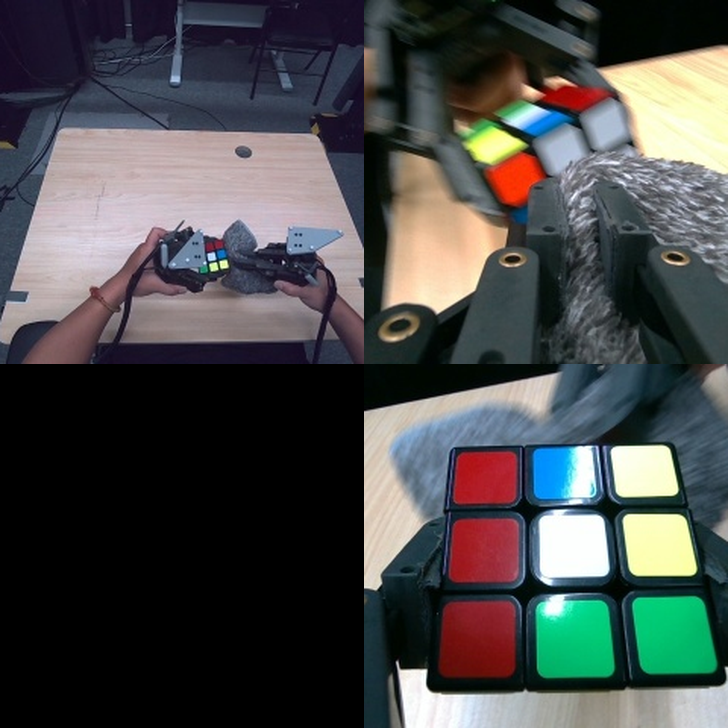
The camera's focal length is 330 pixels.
Camera distance of the puzzle cube @ (x=572, y=565) in cm? A rough figure will do.
approximately 8 centimeters

what is distance of the surface at (x=697, y=466) to the camera
Report lengths in cm. A rough figure will do.
approximately 13 centimeters

I'd like to know the distance between the puzzle cube @ (x=572, y=565) and the surface at (x=672, y=540). Report lengths in cm. A rough figure will do.
approximately 3 centimeters

distance the surface at (x=697, y=466) and the surface at (x=388, y=442)
Report lengths in cm. A rough figure will do.
approximately 42 centimeters

Under 4 centimeters from the camera, the surface at (x=662, y=454)? Yes or no?
no

Distance from camera to the surface at (x=706, y=431): does it exceed 8 centimeters? Yes or no?
yes

